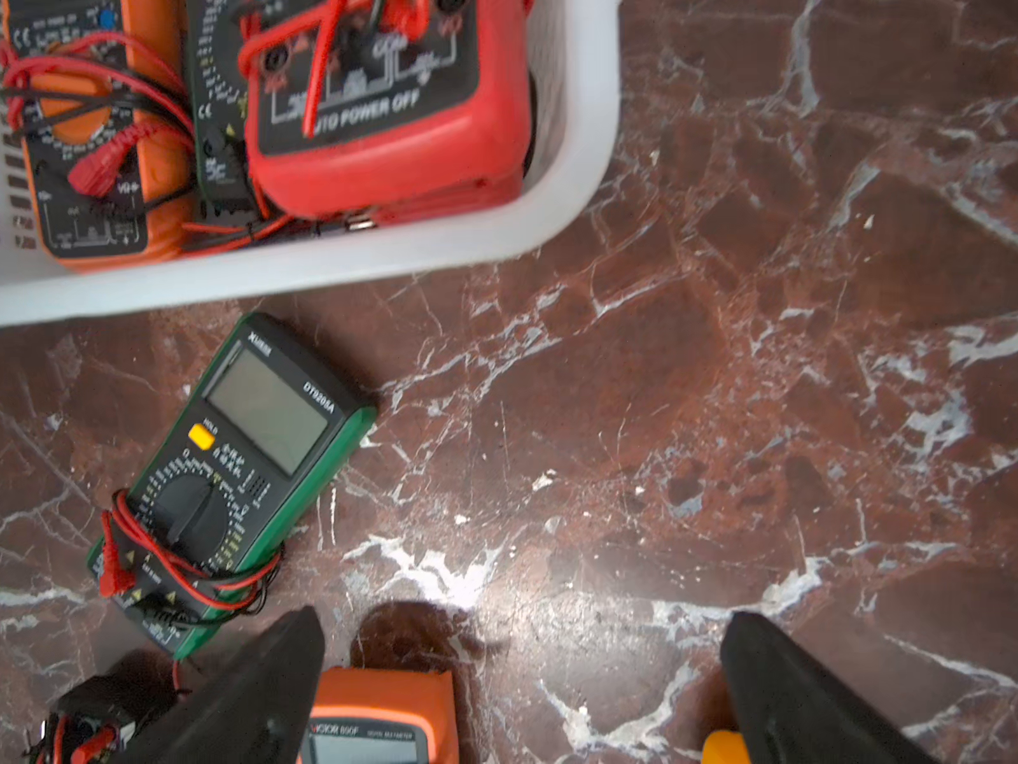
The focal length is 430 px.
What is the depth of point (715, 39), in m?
0.208
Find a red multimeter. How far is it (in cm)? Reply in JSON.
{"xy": [408, 147], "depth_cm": 11.9}
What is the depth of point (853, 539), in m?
0.209
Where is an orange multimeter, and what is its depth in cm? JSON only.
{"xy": [382, 717], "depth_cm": 20.8}
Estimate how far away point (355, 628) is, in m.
0.258
